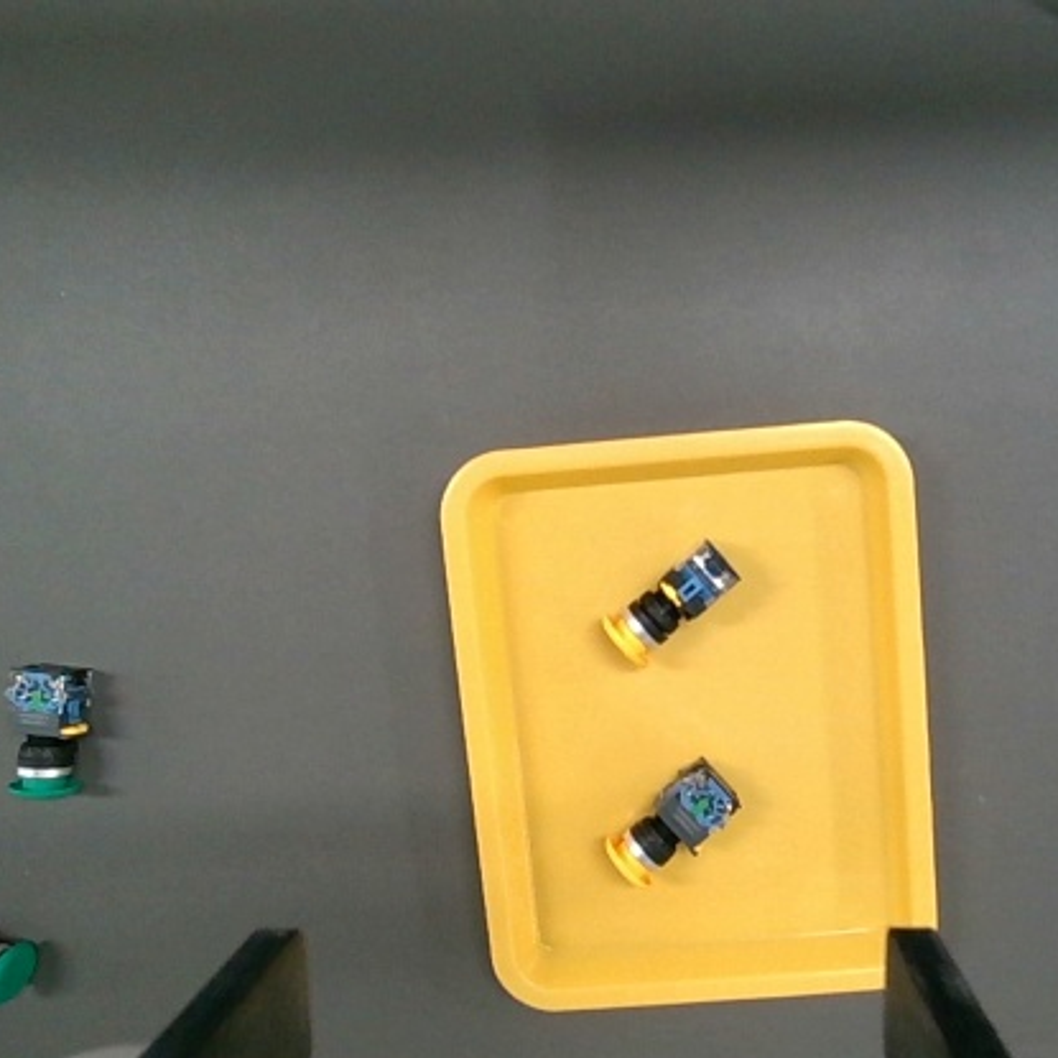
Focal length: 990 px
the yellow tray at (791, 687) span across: 26.4 cm.
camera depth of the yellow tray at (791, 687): 59.1 cm.
